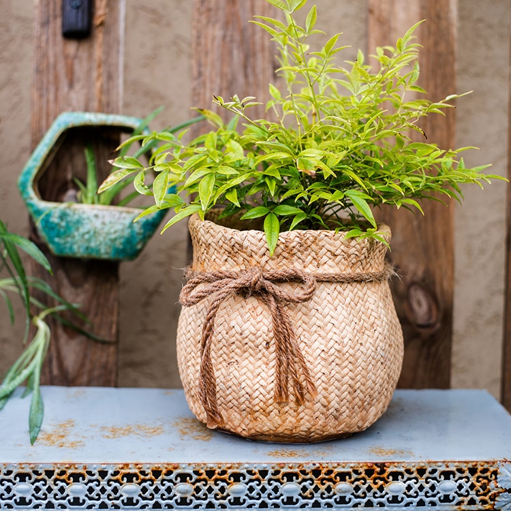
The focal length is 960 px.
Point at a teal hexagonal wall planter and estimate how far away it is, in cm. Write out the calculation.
Pixel: (79, 217)
Edges: (50, 127), (110, 259)
Apparent size = sqrt((110 - 50)**2 + (259 - 127)**2) = 145 px
True size ~ 15.4 cm
Depth = focal length * true size / apparent size = 960 * 15.4 / 145 = 102.0 cm
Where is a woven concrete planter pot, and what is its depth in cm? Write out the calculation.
Pixel: (281, 359)
Edges: (187, 283), (394, 388)
Apparent size = sqrt((394 - 187)**2 + (388 - 283)**2) = 232 px
True size ~ 20.9 cm
Depth = focal length * true size / apparent size = 960 * 20.9 / 232 = 86.5 cm
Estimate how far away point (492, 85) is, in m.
1.251
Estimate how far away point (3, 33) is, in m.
1.223
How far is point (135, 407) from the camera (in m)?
0.983
